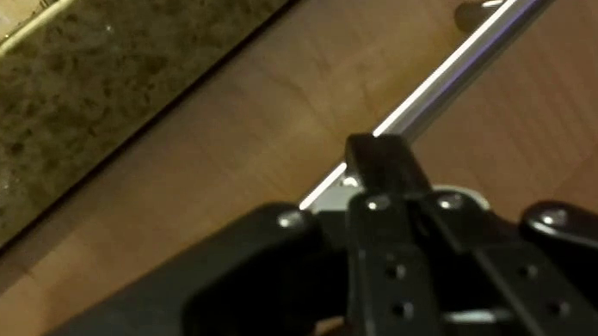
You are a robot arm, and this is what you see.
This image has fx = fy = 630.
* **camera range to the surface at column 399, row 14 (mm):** 206
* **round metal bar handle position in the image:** column 490, row 34
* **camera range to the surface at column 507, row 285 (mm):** 98
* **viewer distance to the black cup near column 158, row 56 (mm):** not in frame
